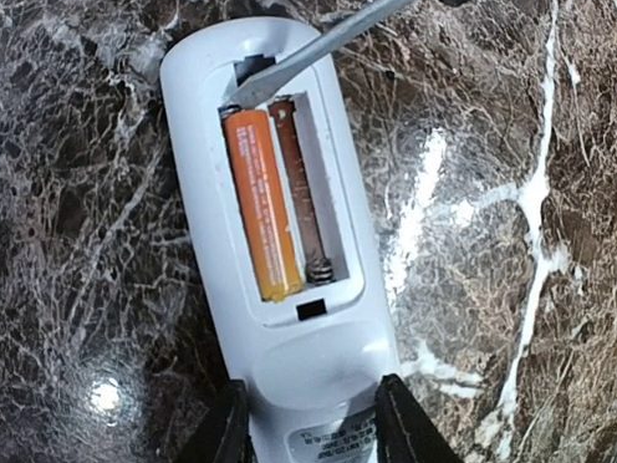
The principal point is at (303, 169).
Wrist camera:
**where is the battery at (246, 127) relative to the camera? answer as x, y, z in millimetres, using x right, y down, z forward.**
(-13, -10, 96)

